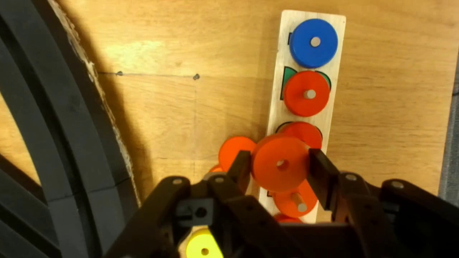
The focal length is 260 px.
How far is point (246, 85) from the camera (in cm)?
23.4
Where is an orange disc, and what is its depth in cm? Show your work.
Pixel: (280, 170)
Edge pixels: (279, 193), (281, 133)
Size in the image = sqrt((281 - 279)^2 + (193 - 133)^2) = 60 px
Real size ≈ 3.6 cm
Depth = focal length * real size / size in the image = 260 * 3.6 / 60 = 15.6 cm
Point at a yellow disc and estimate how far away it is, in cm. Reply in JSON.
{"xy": [204, 247], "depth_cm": 24.2}
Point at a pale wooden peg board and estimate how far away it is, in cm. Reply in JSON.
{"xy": [278, 115], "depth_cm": 22.5}
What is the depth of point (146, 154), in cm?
24.2
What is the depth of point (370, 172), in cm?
24.4
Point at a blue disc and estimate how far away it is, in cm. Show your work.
Pixel: (312, 57)
Edge pixels: (290, 54), (336, 33)
Size in the image = sqrt((336 - 290)^2 + (54 - 33)^2) = 51 px
Real size ≈ 3.8 cm
Depth = focal length * real size / size in the image = 260 * 3.8 / 51 = 19.4 cm
